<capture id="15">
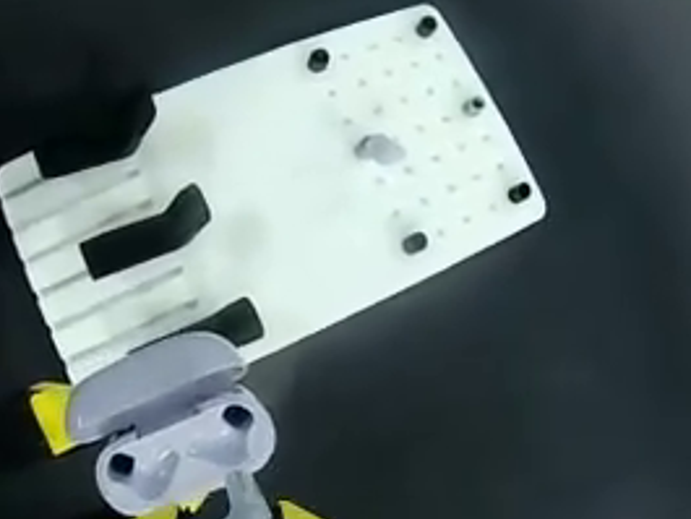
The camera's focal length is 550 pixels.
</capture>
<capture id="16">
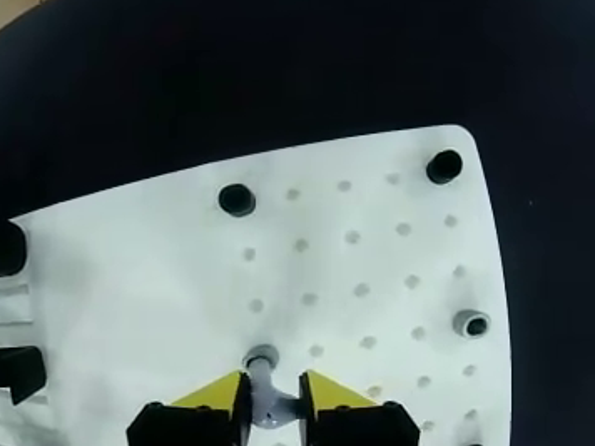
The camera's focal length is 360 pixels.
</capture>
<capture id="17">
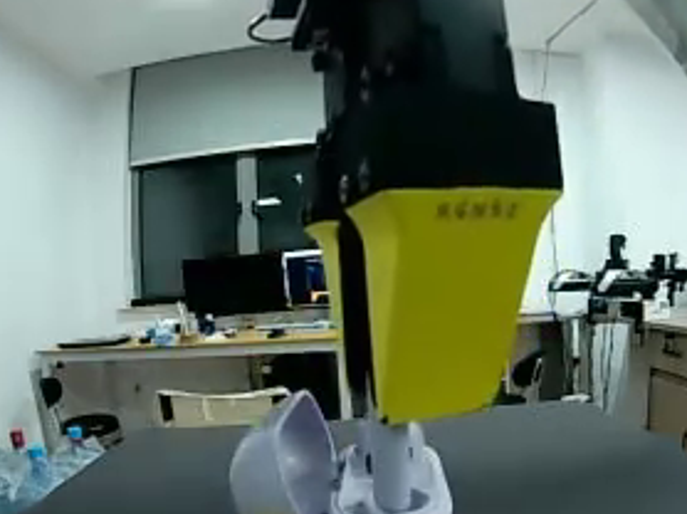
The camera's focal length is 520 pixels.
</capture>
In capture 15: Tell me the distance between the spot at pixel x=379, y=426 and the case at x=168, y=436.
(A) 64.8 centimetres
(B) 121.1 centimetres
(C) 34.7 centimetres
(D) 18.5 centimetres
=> (D) 18.5 centimetres
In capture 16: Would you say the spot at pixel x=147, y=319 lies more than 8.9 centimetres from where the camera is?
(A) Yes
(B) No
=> (A) Yes
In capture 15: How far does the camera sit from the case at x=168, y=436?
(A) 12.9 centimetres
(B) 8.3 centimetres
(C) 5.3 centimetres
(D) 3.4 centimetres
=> (A) 12.9 centimetres
